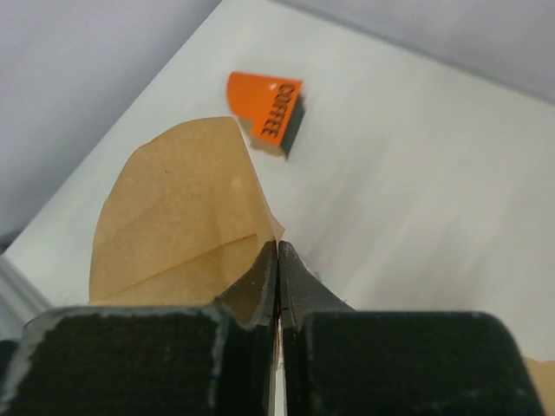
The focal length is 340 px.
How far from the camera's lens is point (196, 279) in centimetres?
14.3

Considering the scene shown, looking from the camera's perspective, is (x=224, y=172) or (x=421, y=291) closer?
(x=224, y=172)

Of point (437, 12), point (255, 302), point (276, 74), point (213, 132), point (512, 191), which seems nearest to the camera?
point (255, 302)

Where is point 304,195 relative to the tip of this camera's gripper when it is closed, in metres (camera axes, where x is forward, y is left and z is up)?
(0.382, -0.038, 0.040)

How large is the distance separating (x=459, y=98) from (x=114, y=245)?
0.569 metres

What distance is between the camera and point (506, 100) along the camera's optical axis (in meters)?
0.525

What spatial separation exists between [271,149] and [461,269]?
32.6 cm

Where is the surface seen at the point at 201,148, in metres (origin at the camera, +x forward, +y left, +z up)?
(0.133, 0.031, 0.024)

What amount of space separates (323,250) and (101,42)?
1.747 ft

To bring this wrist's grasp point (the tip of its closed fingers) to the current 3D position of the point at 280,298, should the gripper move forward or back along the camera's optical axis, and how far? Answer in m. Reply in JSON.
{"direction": "back", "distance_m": 0.063}

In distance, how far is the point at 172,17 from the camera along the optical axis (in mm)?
680

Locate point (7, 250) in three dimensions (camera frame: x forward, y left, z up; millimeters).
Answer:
(602, 492, -72)

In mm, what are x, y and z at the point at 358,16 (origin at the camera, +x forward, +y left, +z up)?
(622, -143, 358)

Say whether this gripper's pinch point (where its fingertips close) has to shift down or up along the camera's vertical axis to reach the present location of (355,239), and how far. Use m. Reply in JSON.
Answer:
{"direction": "down", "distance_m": 0.026}

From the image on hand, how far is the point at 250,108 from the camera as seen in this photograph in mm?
534

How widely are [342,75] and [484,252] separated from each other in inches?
14.40

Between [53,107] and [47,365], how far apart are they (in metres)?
0.701

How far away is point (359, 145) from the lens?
1.787 feet

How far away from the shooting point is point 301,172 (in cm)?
54.6

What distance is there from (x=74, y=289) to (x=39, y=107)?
0.315 m

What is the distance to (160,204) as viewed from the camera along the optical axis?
5.53 inches

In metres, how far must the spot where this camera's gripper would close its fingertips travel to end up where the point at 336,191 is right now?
0.387

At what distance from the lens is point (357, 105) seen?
1.868 ft

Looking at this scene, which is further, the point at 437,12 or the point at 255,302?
the point at 437,12

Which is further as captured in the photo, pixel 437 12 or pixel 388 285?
pixel 437 12

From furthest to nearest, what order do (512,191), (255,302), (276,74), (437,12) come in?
(276,74) → (437,12) → (512,191) → (255,302)

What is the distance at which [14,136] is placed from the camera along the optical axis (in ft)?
1.846
